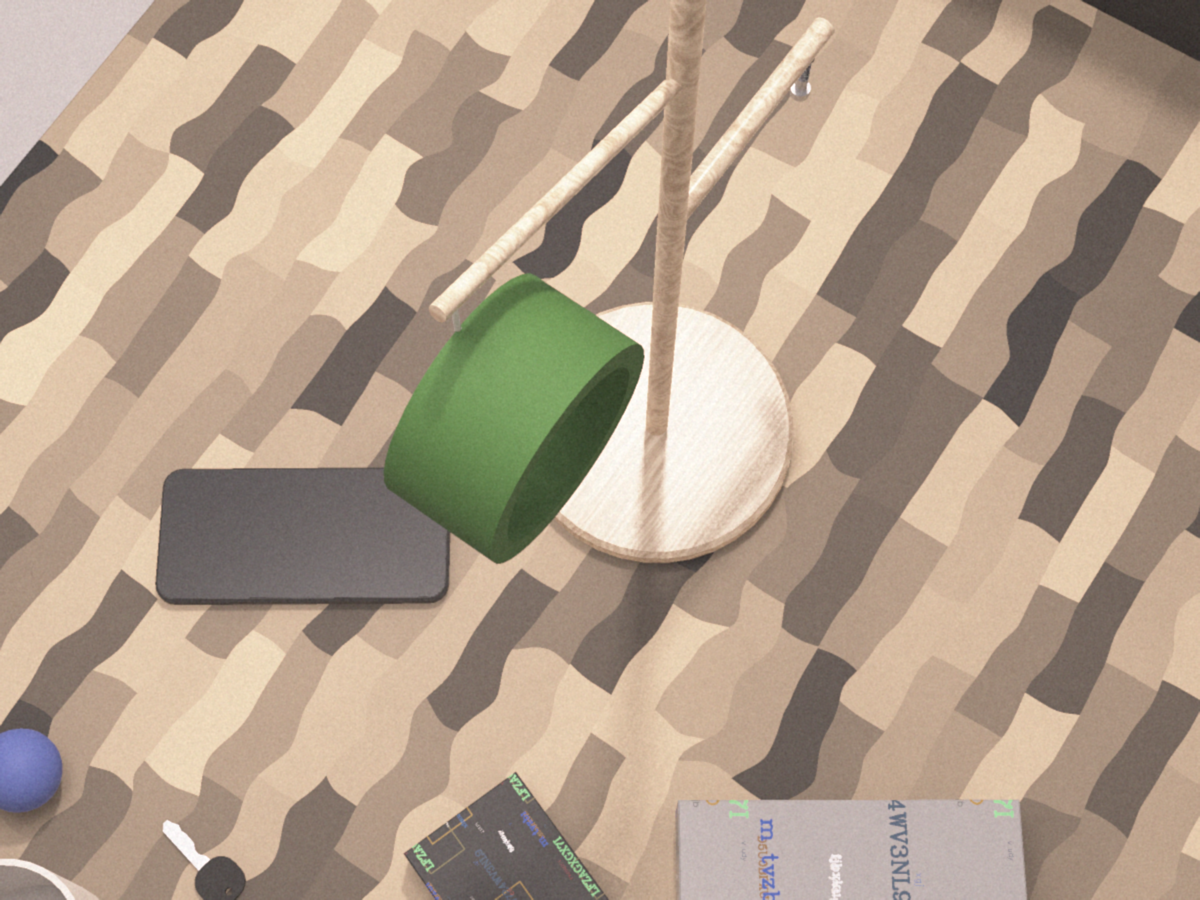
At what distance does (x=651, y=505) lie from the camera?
1.04 metres

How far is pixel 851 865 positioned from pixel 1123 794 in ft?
0.52

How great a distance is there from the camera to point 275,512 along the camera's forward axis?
105.0 centimetres

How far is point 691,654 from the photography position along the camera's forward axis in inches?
40.59

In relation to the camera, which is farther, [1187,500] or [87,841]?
[1187,500]

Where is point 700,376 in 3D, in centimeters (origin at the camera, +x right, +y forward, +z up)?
(5.6, 107.2, 4.1)

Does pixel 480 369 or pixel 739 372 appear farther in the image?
pixel 739 372

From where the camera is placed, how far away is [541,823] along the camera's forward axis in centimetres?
97.2

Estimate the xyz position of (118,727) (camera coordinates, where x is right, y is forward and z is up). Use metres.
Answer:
(-0.257, 1.018, -0.148)

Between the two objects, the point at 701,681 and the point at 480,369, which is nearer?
the point at 480,369

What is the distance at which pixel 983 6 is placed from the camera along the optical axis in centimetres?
117.1

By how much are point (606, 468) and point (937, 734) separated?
9.00 inches

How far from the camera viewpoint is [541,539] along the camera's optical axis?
1.05 metres

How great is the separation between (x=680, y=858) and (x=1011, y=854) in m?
0.17

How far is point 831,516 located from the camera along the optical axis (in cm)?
105.8

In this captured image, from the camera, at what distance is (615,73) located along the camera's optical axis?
115.5 centimetres

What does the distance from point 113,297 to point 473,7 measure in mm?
282
